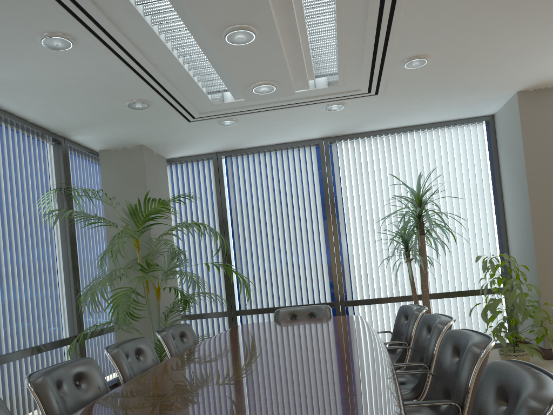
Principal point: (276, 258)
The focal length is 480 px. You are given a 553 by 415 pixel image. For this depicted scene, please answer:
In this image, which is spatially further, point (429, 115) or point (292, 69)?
point (429, 115)

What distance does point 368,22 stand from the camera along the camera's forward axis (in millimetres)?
3484

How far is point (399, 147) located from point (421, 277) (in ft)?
6.18

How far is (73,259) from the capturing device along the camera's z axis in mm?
5394

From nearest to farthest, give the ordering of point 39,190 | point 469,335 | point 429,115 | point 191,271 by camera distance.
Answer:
point 469,335
point 39,190
point 429,115
point 191,271

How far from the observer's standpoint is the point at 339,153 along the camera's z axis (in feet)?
21.8

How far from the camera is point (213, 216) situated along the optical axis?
6.93 m

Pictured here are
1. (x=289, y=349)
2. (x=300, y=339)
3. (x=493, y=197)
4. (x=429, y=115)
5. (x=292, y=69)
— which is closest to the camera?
(x=289, y=349)

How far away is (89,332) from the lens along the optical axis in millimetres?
5086

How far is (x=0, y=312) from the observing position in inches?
170

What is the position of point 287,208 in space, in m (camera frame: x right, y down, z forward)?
(0.16, -0.70, 6.77)

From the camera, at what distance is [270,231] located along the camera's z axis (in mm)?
6739

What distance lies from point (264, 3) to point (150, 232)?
12.2 feet

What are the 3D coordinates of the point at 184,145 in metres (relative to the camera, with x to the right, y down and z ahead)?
(-1.21, -1.48, 6.24)

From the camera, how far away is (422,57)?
419cm

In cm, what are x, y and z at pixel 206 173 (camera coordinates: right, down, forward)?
(-101, -122, 691)

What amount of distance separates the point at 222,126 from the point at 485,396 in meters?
4.58

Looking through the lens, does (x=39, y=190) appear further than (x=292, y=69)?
Yes

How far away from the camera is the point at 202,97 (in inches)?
184

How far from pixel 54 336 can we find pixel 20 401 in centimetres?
84

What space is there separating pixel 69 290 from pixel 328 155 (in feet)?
12.2

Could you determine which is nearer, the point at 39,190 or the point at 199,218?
the point at 39,190

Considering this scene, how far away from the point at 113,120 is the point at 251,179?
2.25 m
